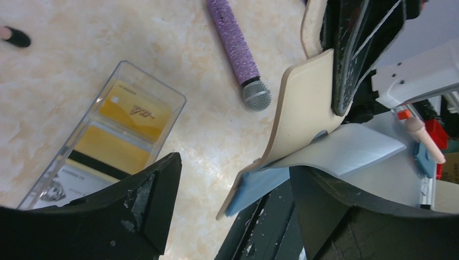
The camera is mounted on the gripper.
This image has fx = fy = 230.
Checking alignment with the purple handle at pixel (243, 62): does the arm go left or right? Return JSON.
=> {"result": "right"}
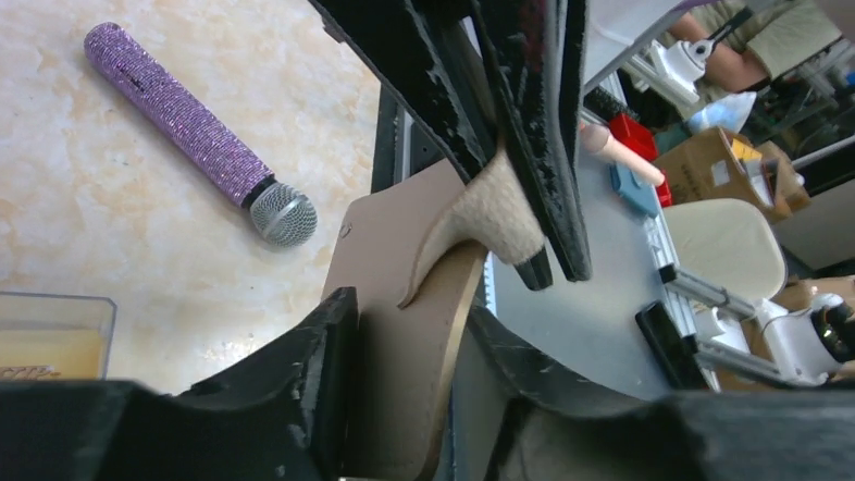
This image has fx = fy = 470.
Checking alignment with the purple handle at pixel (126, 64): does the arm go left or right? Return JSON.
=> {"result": "left"}
